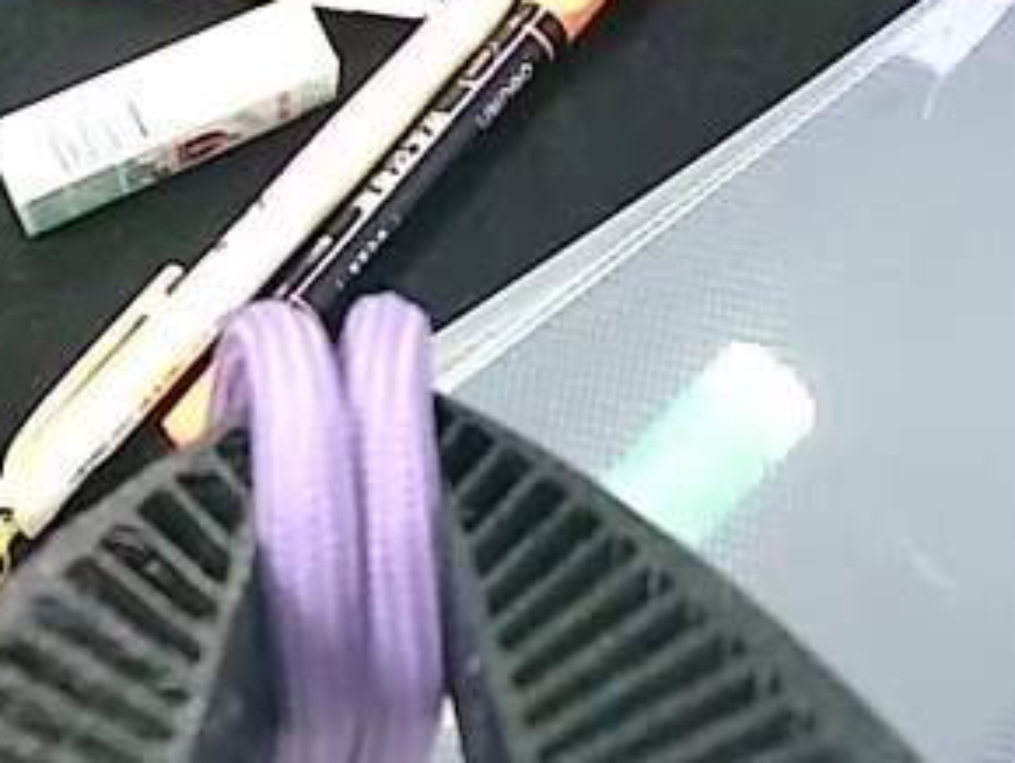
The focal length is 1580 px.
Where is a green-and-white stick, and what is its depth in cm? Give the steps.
Position in the image: (701, 442)
Edge pixels: (670, 399), (762, 485)
Span in the image = √((762 - 670)² + (485 - 399)²) = 126 px
Physical span ≈ 2.1 cm
Depth = focal length · physical span / span in the image = 1580 · 2.1 / 126 = 26.3 cm
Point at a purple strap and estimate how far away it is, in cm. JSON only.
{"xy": [334, 586], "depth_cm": 11.9}
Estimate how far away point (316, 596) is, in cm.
11.8
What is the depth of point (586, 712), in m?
0.097
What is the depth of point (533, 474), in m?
0.121
